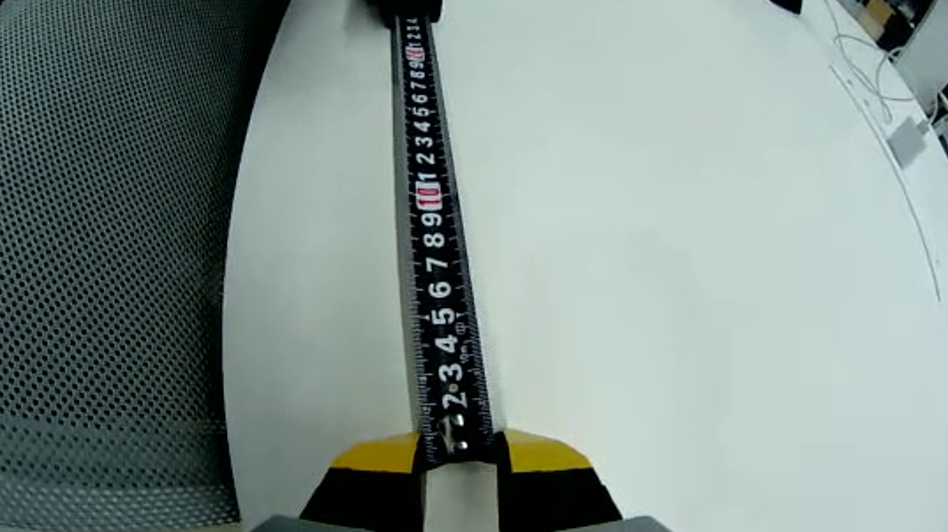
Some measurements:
Operator: Is the black tape measure @ 455,414 small enough across to fit a 4cm opening? (yes/no)
Robot: yes
Operator: How far is the black tape measure @ 455,414 from me, looking through this camera?
Robot: 11.8cm
